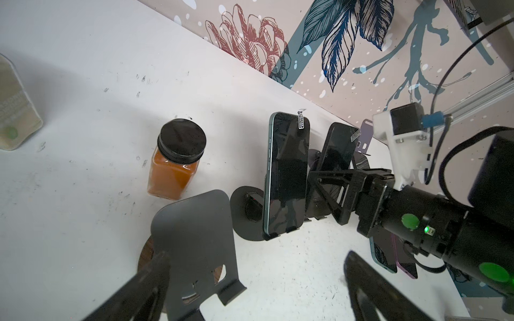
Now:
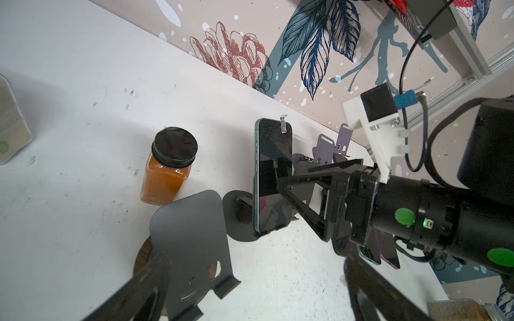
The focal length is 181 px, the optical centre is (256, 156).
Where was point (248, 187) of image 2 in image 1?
[259, 184]
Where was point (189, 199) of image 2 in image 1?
[194, 199]
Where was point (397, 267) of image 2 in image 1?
[415, 277]
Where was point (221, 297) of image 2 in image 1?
[225, 303]
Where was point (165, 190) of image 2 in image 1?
[173, 184]
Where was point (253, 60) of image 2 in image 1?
[270, 47]
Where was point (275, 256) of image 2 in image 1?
[284, 257]
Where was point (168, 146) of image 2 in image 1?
[175, 140]
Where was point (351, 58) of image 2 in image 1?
[379, 47]
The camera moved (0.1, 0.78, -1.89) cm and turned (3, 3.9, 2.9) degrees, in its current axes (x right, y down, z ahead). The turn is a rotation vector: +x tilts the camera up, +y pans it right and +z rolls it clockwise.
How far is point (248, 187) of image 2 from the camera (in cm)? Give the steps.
Match in image 1: (259, 184)
Lens distortion: small
Corrected for the turn = (259, 184) rotated by (-3, -3.9, -2.9) degrees = (248, 194)
Shift in y = 194 − 187 = 7 px, too small to triangulate
Depth by eye ≈ 34.3 cm
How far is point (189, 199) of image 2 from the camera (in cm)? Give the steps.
Match in image 1: (194, 199)
Lens distortion: small
Corrected for the turn = (194, 199) rotated by (-3, -3.9, -2.9) degrees = (181, 214)
Shift in y = 214 − 199 = 15 px
Pixels from centre = 214 − 156 = 58 px
Depth = (focal length × move down − pixels from centre × move ahead) / shift = (181 × 0.78 − 58 × (-1.89)) / 15 = (141.18 − (-109.62)) / 15 = 250.8 / 15 = 16.7 cm
